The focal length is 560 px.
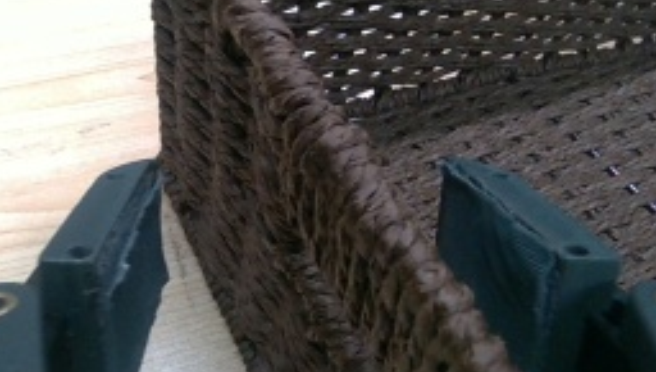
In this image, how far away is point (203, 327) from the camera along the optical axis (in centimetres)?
18.8

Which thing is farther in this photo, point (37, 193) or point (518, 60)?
point (518, 60)

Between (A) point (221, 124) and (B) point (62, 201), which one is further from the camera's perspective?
(B) point (62, 201)

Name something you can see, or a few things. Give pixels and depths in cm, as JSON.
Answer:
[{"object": "basket", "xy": [237, 116], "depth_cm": 11.3}]

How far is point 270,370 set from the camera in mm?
160

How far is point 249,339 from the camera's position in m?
0.169

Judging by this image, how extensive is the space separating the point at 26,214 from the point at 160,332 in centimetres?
7.2

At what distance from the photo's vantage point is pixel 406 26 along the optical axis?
0.221 meters

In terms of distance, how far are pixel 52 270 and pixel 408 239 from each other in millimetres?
44

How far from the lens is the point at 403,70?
235mm

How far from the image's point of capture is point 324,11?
0.198 m

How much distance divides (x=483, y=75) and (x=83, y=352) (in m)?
0.227

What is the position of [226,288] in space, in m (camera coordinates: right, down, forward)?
(-0.033, 0.033, 0.176)

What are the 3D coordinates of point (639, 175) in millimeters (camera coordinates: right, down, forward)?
(126, -5, 250)

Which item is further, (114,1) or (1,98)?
(114,1)

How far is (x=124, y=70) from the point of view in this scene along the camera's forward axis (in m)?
0.256

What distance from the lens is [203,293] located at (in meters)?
0.195

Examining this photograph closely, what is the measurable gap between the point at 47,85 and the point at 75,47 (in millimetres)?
30
